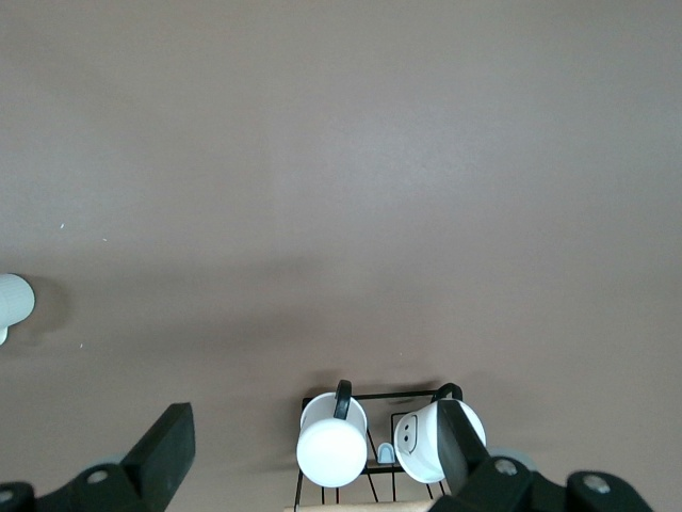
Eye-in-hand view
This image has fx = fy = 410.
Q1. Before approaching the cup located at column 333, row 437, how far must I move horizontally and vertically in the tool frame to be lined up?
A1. Right 0.1 centimetres / down 19.5 centimetres

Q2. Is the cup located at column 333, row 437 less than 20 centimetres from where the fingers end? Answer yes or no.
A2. No

